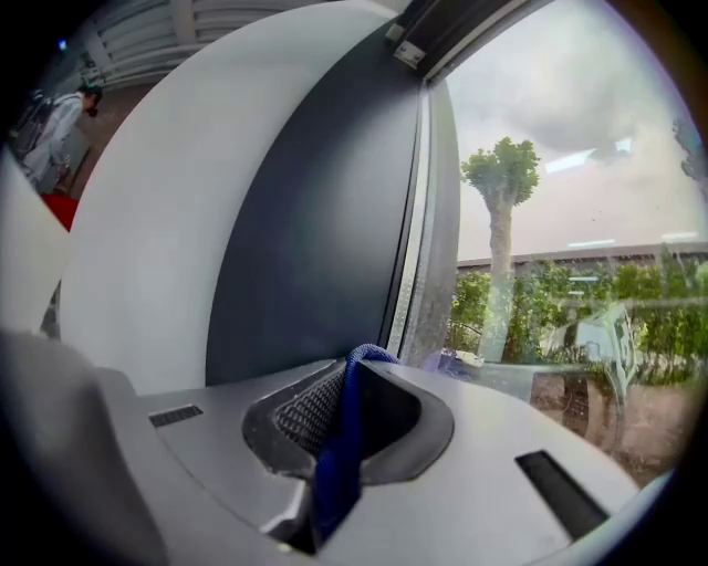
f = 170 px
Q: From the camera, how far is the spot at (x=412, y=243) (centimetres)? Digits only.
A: 13.0
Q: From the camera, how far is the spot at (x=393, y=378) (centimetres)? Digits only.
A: 7.7
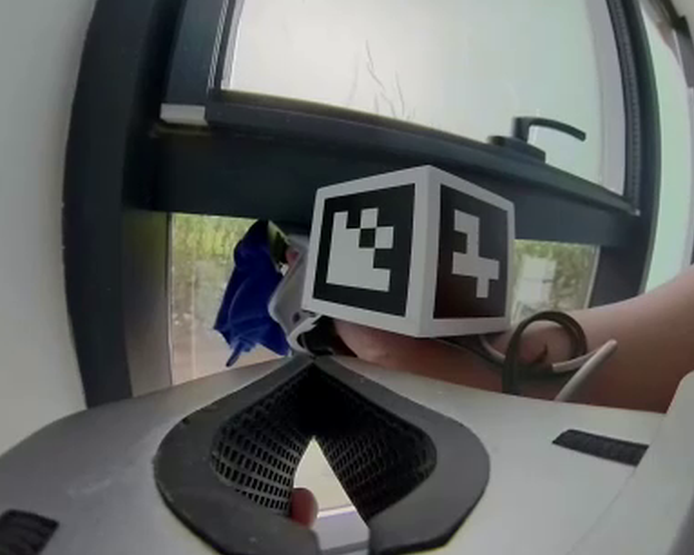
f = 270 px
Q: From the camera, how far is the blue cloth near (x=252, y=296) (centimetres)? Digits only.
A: 26.0
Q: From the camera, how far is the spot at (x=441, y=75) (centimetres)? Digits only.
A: 28.5
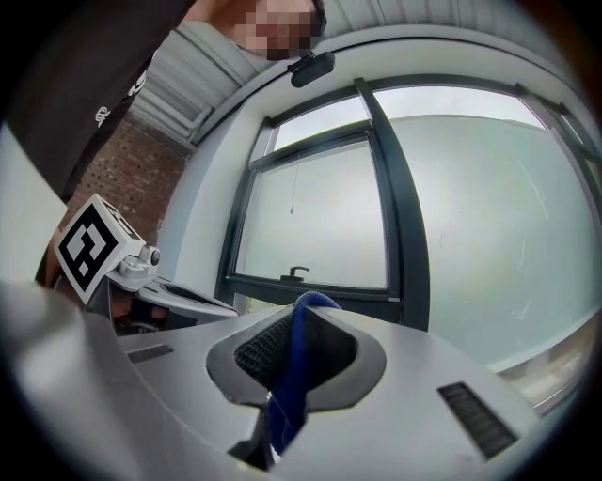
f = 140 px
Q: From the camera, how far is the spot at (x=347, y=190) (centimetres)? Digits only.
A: 66.2
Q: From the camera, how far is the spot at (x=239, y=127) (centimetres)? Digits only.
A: 90.9
